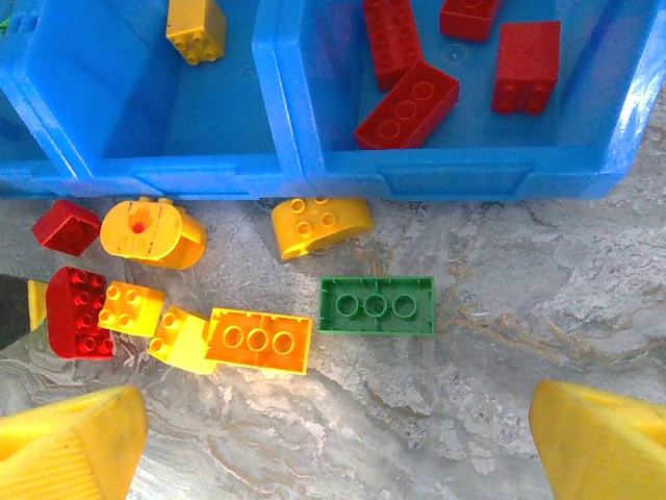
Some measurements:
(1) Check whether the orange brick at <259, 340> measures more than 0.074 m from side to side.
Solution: Nope.
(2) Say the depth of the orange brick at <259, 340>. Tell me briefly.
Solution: The orange brick at <259, 340> sits 0.24 m from the camera.
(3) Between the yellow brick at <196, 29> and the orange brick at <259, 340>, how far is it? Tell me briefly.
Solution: The distance from the orange brick at <259, 340> to the yellow brick at <196, 29> is 0.23 m.
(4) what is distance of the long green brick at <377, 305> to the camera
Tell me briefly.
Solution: The long green brick at <377, 305> has a depth from the camera of 0.23 m.
